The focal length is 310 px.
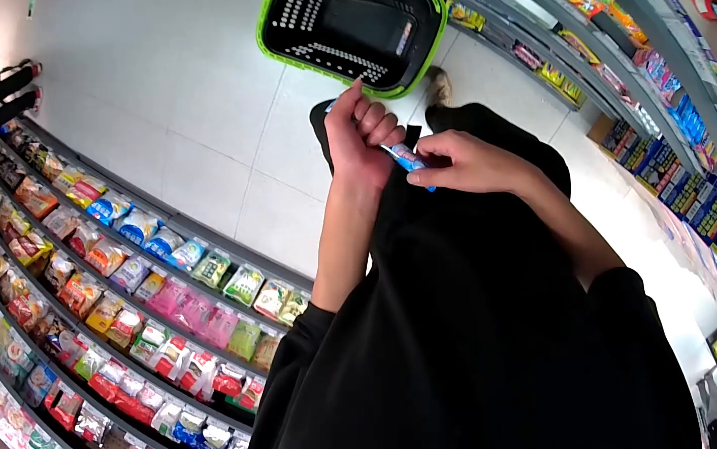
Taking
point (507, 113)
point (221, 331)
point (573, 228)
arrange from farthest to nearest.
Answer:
point (221, 331) → point (507, 113) → point (573, 228)

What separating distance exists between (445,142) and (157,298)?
157.8cm

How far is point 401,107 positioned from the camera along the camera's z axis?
49.39 inches

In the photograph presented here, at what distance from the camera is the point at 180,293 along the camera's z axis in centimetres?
144.7

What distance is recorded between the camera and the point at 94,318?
1.078 meters

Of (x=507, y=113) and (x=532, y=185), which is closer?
(x=532, y=185)

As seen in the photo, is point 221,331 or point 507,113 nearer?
point 507,113

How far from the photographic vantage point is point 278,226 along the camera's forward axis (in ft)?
5.493

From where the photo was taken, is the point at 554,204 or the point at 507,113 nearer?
the point at 554,204

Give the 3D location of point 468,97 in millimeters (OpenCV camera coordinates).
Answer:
(460, -531, 1176)

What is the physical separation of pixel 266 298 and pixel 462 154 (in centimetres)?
157.9

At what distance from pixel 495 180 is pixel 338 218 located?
17.8 centimetres

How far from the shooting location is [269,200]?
1596 mm

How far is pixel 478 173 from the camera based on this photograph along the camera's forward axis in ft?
1.020

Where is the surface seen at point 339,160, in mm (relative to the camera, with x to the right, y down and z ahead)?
(-20, -69, 337)

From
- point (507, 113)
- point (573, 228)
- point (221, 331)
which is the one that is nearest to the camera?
point (573, 228)

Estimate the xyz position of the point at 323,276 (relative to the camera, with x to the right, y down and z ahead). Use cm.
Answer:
(-4.1, 6.1, 36.3)

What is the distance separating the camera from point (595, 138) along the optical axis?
1.134 meters

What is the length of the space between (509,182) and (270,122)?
1.320 metres

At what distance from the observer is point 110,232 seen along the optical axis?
4.755 feet

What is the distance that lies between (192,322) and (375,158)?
148.3cm

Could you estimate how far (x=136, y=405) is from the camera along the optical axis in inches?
37.28

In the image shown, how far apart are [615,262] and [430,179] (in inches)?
10.10
